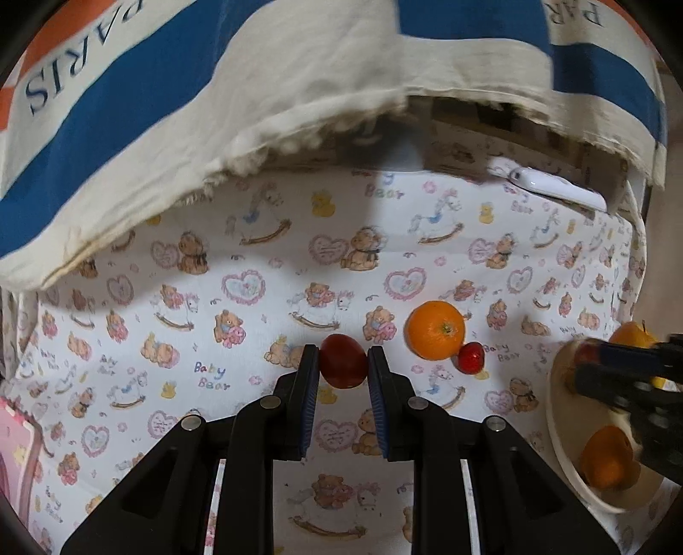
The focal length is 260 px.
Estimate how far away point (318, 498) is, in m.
0.12
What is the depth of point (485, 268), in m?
0.21
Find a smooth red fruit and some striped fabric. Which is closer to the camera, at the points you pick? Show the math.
Smooth red fruit: at (342, 361), depth ≈ 11.5 cm
Striped fabric: at (183, 100), depth ≈ 8.2 cm
Comparison: 8.2 < 11.5
Answer: striped fabric
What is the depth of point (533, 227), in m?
0.20
